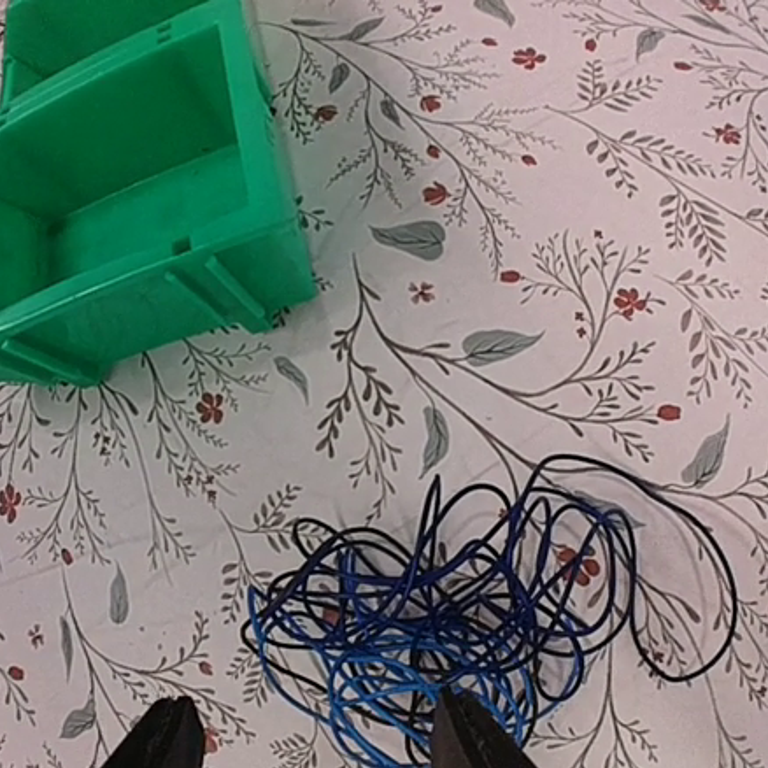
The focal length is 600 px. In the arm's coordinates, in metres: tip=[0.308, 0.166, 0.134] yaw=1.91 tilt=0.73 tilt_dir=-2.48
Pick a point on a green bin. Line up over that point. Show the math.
Green bin: pixel (139, 232)
Where the gripper would land: (398, 640)
Gap right in the picture ≈ -0.121 m
Gap up in the picture ≈ 0.192 m
Picture right, in the arm's axes = (cos(yaw), sin(yaw)) = (cos(1.91), sin(1.91)) = (-0.333, 0.943)
Picture up, in the arm's axes = (-sin(yaw), cos(yaw)) = (-0.943, -0.333)
Move = gap right * picture right + gap up * picture up = -0.121 * (-0.333, 0.943) + 0.192 * (-0.943, -0.333) = (-0.141, -0.178) m
Target = tip + move = (0.308, 0.166) + (-0.141, -0.178) = (0.167, -0.012) m
Length of the move = sqrt((-0.141)^2 + (-0.178)^2) = 0.227 m
Lined up already (within 0.02 m)? 0.227 >= 0.02, so no
